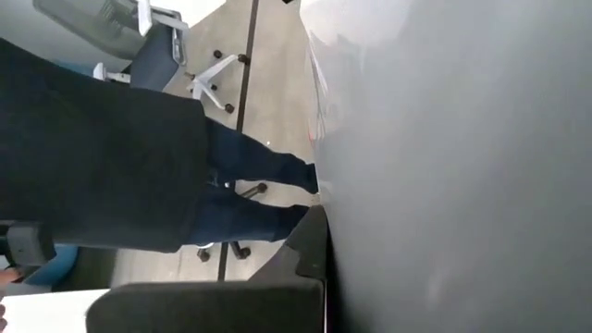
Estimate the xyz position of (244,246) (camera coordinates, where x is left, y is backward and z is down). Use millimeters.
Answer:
(329, -1736, 463)

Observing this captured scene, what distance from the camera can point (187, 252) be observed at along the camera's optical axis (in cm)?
204.6

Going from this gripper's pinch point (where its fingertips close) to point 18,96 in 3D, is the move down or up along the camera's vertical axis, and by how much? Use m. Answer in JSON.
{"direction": "up", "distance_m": 0.135}

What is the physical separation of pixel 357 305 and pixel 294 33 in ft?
6.709

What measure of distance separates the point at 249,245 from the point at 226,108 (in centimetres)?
99.5

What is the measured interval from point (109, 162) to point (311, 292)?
2.237ft

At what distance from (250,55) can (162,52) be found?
2.024 ft

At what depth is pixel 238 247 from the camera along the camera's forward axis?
1697mm

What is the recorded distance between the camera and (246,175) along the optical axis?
3.318 feet

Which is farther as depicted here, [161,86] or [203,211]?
[161,86]

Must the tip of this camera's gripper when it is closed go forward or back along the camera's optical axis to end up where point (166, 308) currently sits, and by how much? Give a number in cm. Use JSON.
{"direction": "back", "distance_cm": 7.4}

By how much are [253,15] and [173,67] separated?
0.820m

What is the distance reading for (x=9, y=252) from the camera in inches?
16.40

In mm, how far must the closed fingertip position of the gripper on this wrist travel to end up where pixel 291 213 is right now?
966

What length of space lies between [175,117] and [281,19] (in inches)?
61.76

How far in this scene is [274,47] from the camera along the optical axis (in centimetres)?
200.9

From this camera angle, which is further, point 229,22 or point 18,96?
point 229,22

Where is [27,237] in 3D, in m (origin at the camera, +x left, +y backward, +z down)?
(0.386, -0.416, 0.099)

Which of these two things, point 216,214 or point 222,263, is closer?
point 216,214

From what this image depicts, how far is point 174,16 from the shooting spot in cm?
187.6

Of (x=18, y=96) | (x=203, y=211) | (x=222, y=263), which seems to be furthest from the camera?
(x=222, y=263)

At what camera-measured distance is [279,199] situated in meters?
1.646

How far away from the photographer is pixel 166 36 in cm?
182.2

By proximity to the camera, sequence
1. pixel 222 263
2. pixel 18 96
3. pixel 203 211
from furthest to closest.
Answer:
pixel 222 263, pixel 203 211, pixel 18 96

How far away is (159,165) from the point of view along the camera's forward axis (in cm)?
67.9

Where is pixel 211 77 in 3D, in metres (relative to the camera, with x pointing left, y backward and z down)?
(0.676, -2.241, -0.675)

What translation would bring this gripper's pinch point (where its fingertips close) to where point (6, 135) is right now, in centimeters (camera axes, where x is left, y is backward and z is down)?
(49.0, -37.2, -6.9)
